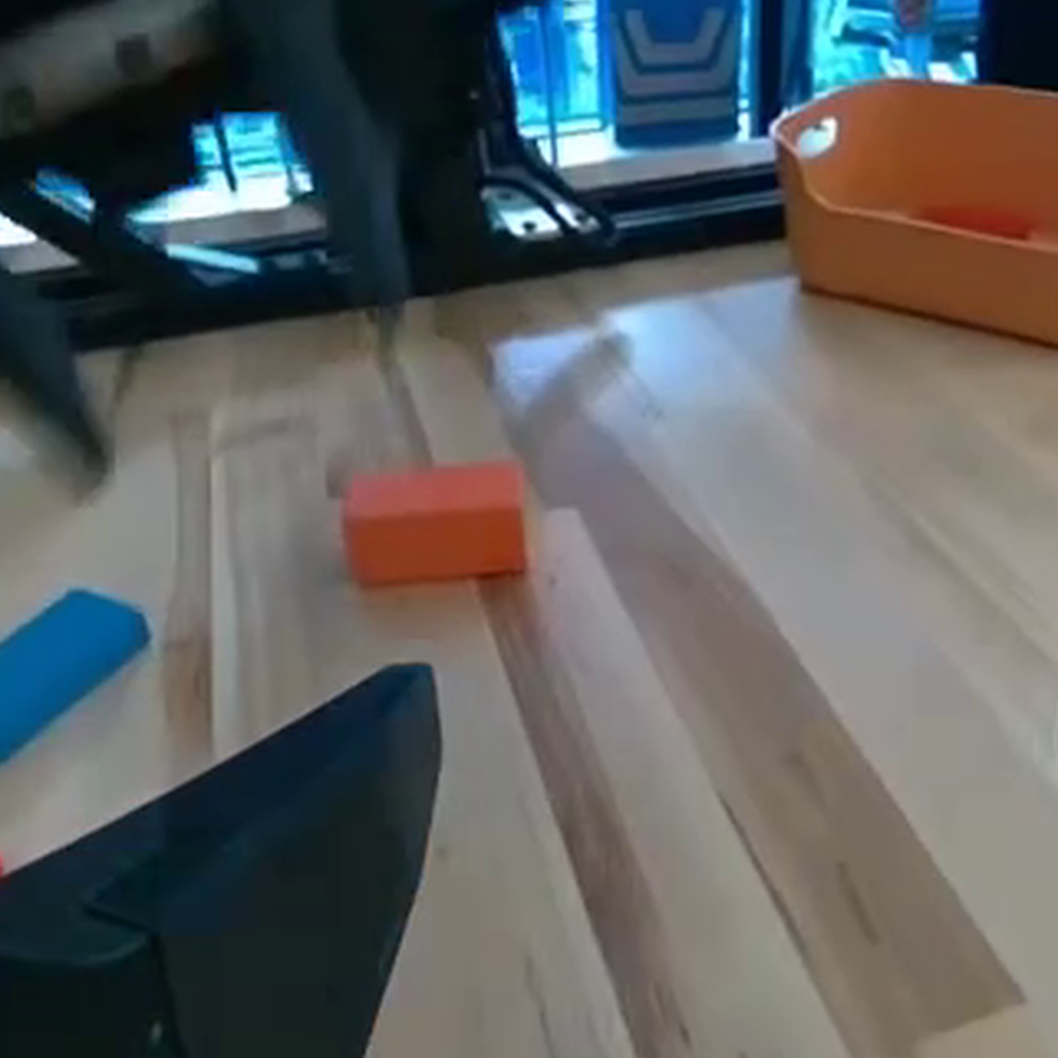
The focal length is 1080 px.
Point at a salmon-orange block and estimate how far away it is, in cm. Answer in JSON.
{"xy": [436, 522], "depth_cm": 36.1}
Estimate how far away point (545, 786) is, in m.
0.296
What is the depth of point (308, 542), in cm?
39.3
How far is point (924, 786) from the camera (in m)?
0.293
